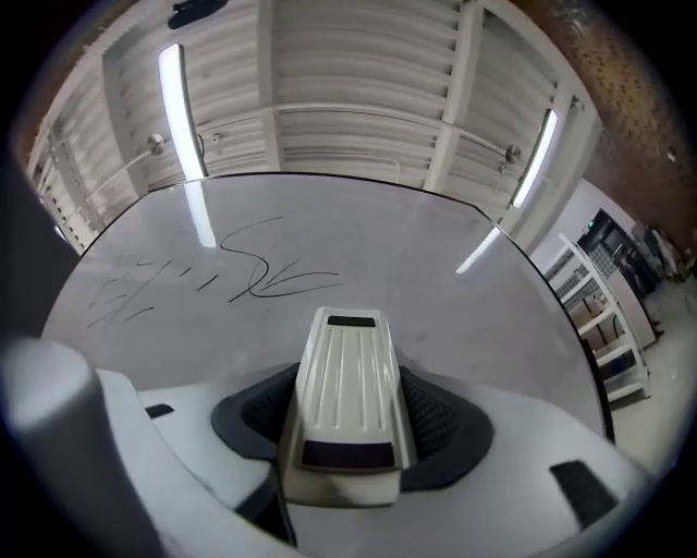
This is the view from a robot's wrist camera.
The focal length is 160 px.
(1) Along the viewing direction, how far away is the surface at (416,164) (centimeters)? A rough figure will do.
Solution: Somewhere near 145 centimeters.
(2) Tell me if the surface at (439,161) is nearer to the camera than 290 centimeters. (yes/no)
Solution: yes
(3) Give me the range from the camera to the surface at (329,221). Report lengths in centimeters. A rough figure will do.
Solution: I'd say 25 centimeters.
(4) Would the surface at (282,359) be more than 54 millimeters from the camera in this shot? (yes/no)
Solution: yes
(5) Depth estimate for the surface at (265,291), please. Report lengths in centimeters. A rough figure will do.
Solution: Close to 15 centimeters.
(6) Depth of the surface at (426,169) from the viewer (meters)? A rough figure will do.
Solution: 1.50 meters.
